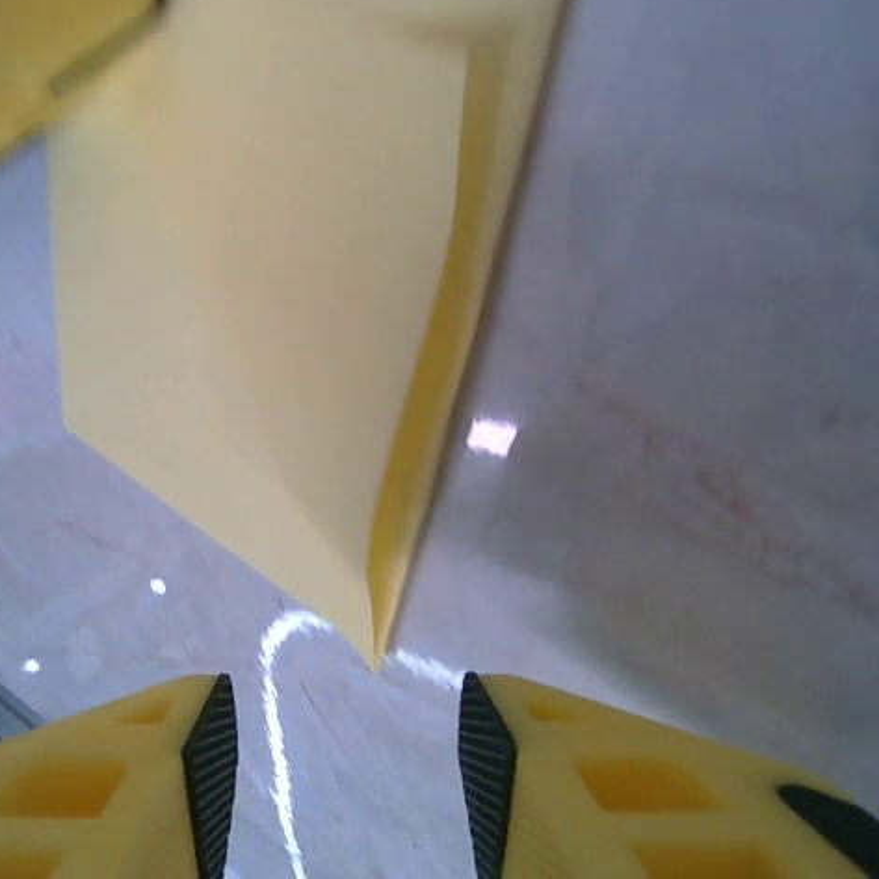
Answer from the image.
Quick one: lateral offset from the jaws to the yellow sheet at (283,181), in centimetres?

Left: 0.9 centimetres.

How far does the hand need to go straight ahead to be even with the yellow sheet at (283,181)?
A) 4.4 centimetres B) 8.4 centimetres C) 2.3 centimetres

A) 4.4 centimetres

